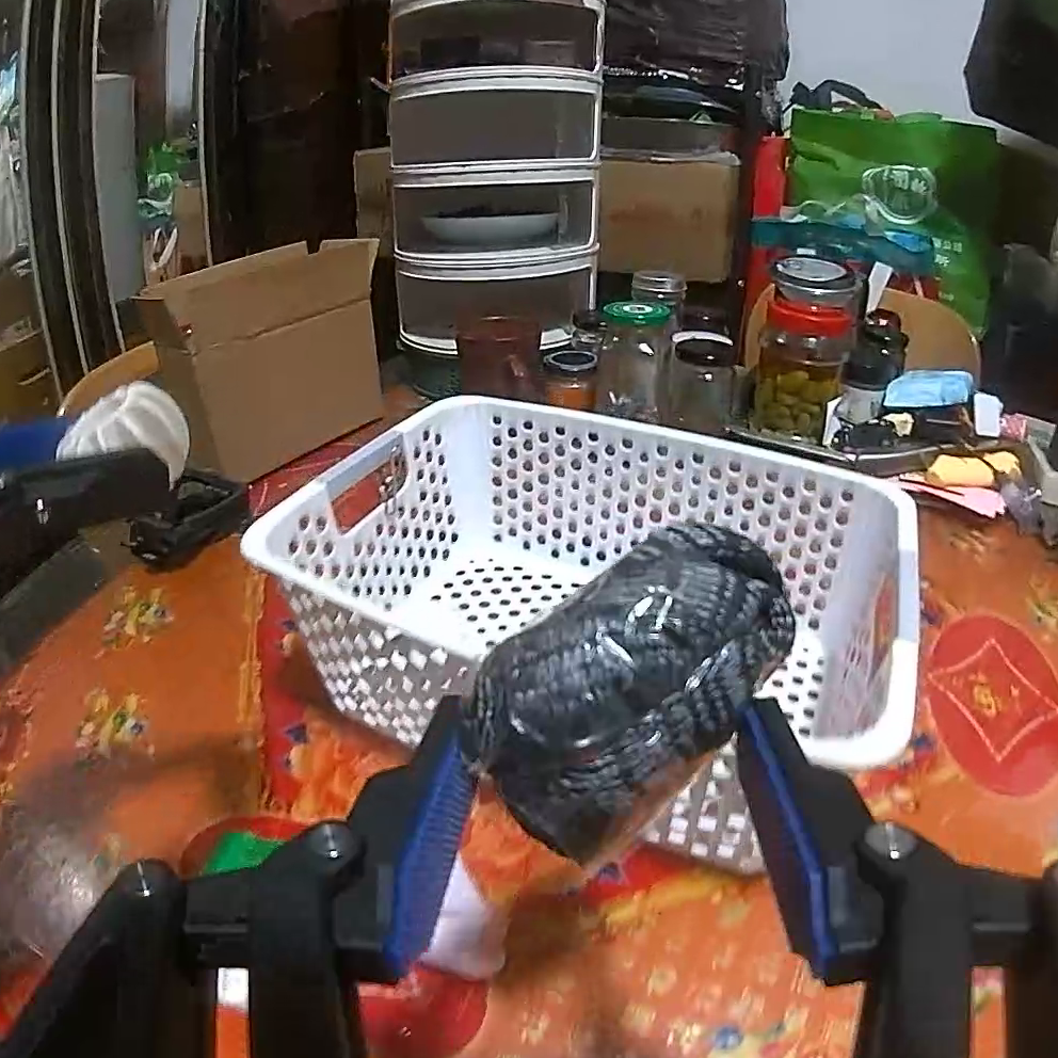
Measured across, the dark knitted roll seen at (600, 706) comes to 3.5 cm.
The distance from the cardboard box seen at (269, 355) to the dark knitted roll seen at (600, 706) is 56.3 cm.
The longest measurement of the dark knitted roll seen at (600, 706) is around 6.3 cm.
